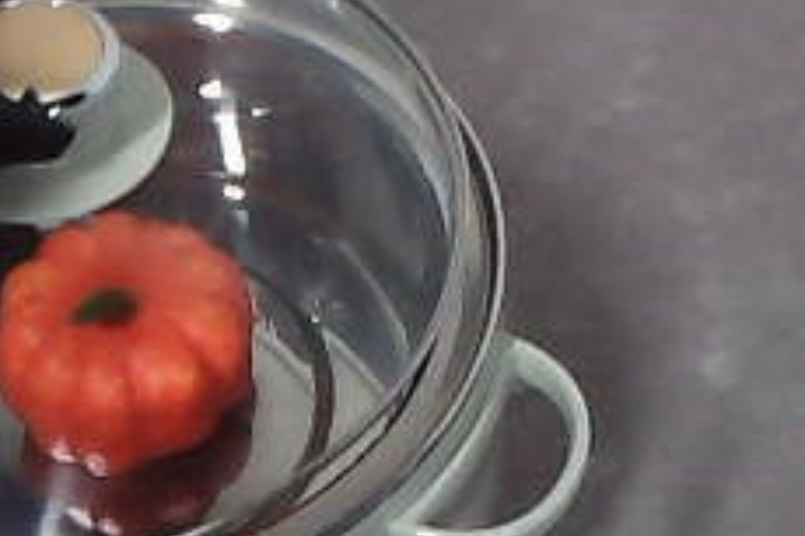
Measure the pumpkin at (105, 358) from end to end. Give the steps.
True span: about 7.8 cm
Opposite edges: (27, 428), (223, 254)
Apparent span = sqrt((223 - 27)^2 + (428 - 254)^2) = 262 px
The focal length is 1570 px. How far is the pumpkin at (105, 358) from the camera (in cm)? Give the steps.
Distance = focal length * true span / apparent span = 1570 * 7.8 / 262 = 46.7 cm
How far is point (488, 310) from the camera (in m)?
0.452
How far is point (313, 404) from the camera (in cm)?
55.2
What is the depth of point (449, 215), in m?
0.477
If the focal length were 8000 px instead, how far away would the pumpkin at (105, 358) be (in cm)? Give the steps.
Distance = focal length * true span / apparent span = 8000 * 7.8 / 262 = 238.2 cm
